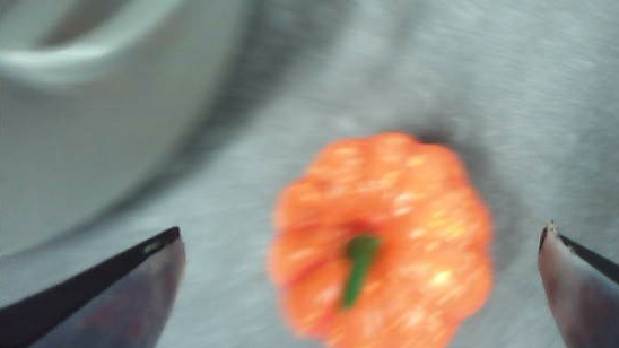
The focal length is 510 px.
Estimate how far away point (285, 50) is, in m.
0.252
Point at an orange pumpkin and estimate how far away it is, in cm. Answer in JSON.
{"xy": [381, 266], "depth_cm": 16.7}
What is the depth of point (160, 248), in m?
0.114
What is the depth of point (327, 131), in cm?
23.8
